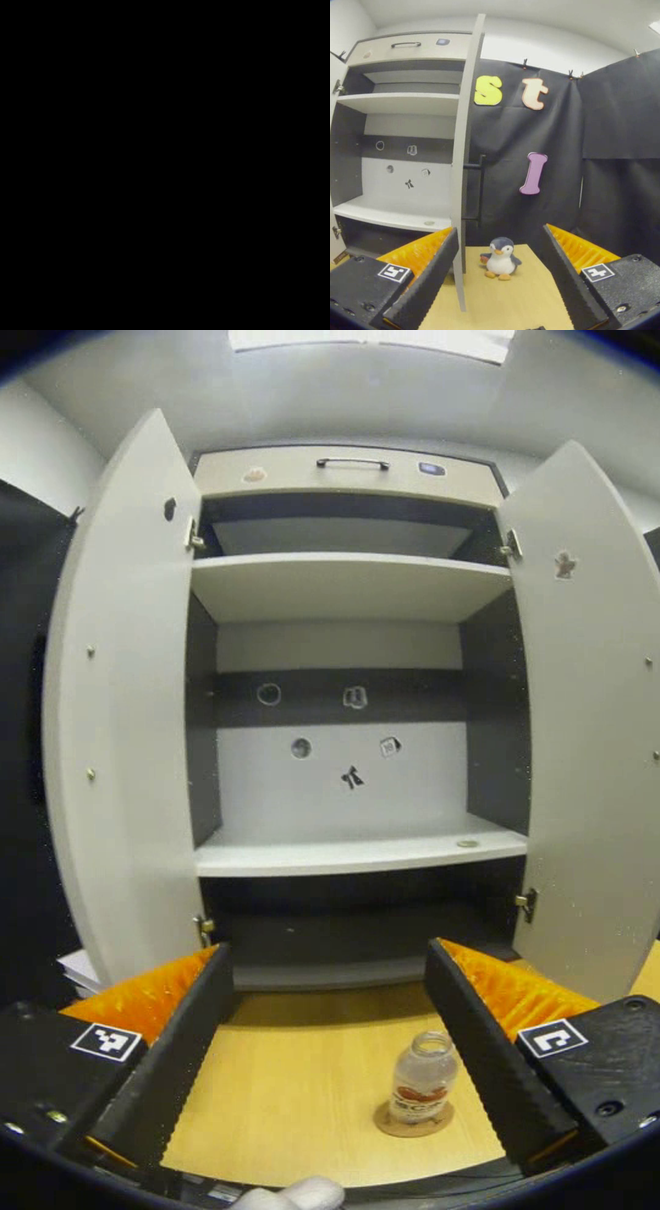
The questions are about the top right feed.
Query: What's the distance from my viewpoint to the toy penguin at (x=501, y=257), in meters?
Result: approximately 0.648 meters
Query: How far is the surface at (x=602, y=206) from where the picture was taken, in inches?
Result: approximately 38.2 inches
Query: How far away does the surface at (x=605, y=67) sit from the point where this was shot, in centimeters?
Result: approximately 85.8 centimeters
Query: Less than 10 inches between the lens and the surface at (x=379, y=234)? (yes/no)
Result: no
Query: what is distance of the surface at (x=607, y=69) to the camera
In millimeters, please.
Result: approximately 845 millimeters
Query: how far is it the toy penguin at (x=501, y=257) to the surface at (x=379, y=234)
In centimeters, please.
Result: approximately 58.8 centimeters
